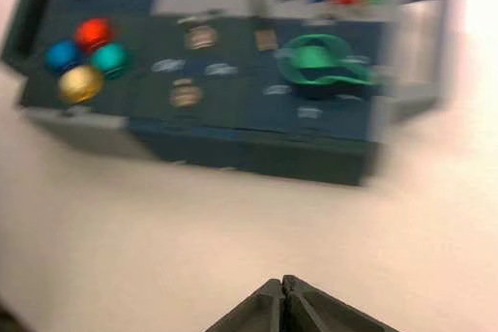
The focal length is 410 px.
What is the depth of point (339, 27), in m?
0.32
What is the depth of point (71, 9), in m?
0.37
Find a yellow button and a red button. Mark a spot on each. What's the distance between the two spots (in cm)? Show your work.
Yellow button: at (80, 81), depth ≈ 34.4 cm
Red button: at (94, 35), depth ≈ 35.2 cm
Gap across the image ≈ 4.4 cm
Depth gap = 35.2 - 34.4 = 0.8 cm
Straight-line distance = √(gap across the image² + depth gap²) = √(4.4² + 0.8²) = 4.5 cm
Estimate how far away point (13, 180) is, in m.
0.45
